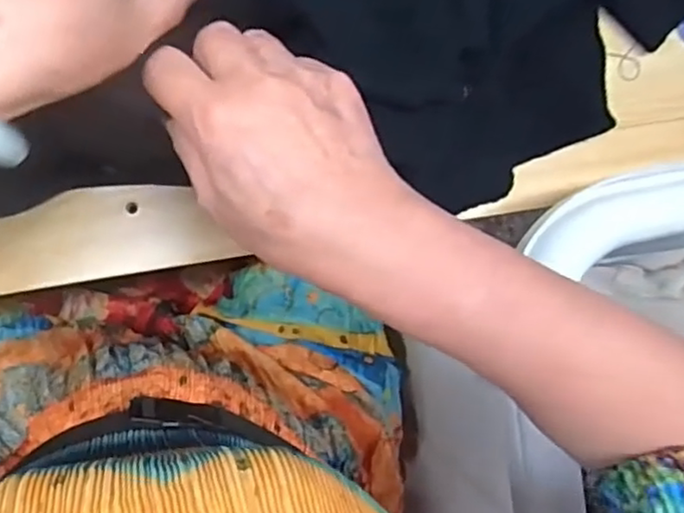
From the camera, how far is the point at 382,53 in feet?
1.020

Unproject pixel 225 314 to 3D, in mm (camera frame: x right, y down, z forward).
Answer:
(-107, 52, 585)

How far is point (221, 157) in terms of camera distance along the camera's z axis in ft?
0.805

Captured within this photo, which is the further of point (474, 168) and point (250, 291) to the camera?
point (250, 291)

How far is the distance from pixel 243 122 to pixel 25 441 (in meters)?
0.268

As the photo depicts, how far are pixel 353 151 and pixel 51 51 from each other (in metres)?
0.113

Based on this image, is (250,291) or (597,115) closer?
(597,115)

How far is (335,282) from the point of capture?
0.855ft

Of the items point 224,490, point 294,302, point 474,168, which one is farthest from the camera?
point 294,302

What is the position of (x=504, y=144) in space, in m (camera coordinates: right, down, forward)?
(0.098, -0.069, 0.441)

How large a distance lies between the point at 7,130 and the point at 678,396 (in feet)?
0.897

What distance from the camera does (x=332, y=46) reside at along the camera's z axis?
297 mm

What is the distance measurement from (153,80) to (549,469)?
0.288 meters

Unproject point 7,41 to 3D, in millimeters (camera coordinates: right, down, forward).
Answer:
(-104, -67, 200)

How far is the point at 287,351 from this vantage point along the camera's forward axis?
0.541 m

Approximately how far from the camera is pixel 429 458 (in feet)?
2.536

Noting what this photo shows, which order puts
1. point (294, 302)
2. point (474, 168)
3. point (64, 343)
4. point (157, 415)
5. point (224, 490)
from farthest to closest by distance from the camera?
1. point (294, 302)
2. point (64, 343)
3. point (474, 168)
4. point (157, 415)
5. point (224, 490)

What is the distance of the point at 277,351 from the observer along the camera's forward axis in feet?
1.767

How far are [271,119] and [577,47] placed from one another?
28.9 centimetres

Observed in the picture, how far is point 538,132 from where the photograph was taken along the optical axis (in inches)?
17.70

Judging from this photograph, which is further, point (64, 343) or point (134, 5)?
point (64, 343)

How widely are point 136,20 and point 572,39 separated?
310mm

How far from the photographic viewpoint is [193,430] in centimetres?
37.0
